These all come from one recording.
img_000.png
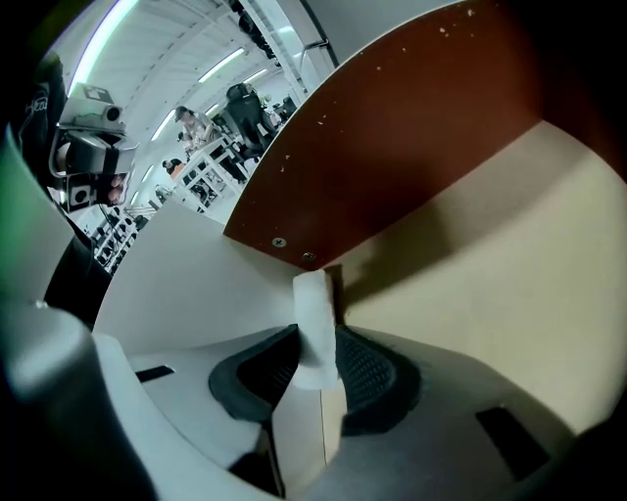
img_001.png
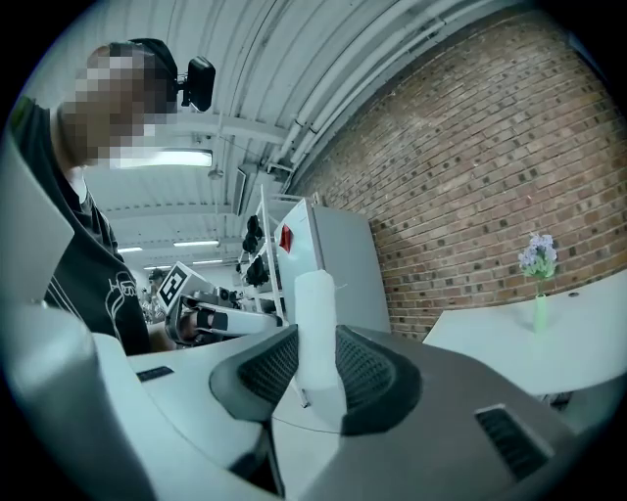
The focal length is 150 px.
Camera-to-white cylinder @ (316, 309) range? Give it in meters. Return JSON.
{"value_m": 0.109}
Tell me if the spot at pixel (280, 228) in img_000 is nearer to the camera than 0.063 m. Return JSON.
{"value": false}
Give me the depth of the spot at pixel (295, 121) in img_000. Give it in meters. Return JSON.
{"value_m": 0.063}
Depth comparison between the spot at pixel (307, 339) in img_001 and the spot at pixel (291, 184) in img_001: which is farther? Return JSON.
{"value": "spot at pixel (291, 184) in img_001"}
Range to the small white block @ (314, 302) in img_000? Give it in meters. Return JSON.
{"value_m": 0.109}
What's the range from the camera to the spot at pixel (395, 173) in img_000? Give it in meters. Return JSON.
{"value_m": 0.086}
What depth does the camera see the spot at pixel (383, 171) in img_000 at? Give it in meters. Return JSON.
{"value_m": 0.086}
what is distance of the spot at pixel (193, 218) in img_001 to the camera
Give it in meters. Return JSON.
{"value_m": 2.885}
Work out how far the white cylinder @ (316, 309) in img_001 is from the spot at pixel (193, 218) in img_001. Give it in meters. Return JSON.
{"value_m": 4.137}
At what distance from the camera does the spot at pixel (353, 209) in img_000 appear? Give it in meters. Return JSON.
{"value_m": 0.108}
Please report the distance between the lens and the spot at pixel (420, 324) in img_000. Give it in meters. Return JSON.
{"value_m": 0.078}
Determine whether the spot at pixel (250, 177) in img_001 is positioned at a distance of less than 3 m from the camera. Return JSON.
{"value": true}
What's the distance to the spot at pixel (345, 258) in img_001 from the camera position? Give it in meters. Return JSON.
{"value_m": 0.883}
